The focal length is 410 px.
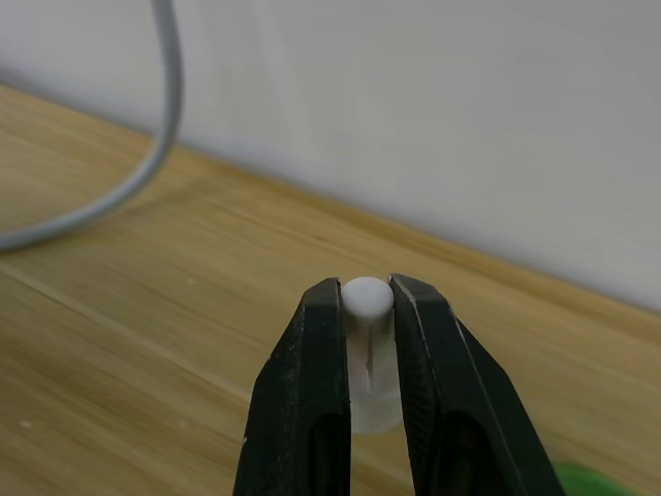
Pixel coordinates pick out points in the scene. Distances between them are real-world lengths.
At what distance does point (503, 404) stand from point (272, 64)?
20.2cm

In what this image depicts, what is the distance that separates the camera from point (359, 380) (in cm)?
10.2

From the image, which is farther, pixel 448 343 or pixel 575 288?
pixel 575 288

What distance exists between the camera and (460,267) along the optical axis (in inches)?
8.65

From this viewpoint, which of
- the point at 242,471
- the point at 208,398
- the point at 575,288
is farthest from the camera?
the point at 575,288

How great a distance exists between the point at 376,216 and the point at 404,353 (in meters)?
0.162

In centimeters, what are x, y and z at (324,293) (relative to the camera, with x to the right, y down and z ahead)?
(-0.2, 1.0, 8.4)

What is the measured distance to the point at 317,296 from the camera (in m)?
0.083

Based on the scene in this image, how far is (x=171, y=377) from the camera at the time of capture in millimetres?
174

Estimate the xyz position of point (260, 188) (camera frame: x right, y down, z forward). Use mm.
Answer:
(-44, -35, 246)

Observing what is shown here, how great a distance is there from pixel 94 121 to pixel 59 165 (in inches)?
1.74

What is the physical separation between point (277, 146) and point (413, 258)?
108 millimetres

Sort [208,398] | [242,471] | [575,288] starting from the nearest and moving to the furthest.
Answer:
[242,471] → [208,398] → [575,288]

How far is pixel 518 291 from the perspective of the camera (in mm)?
211

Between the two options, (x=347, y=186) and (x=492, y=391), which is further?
(x=347, y=186)

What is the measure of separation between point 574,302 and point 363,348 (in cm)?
16.4

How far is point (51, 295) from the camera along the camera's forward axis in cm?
20.0

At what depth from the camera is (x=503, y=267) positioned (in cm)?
22.0

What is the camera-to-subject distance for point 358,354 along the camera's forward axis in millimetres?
97

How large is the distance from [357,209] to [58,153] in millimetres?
204

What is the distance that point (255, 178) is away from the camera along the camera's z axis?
0.821 ft

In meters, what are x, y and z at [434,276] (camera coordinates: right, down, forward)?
(0.054, 0.017, 0.216)

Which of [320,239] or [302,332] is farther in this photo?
[320,239]
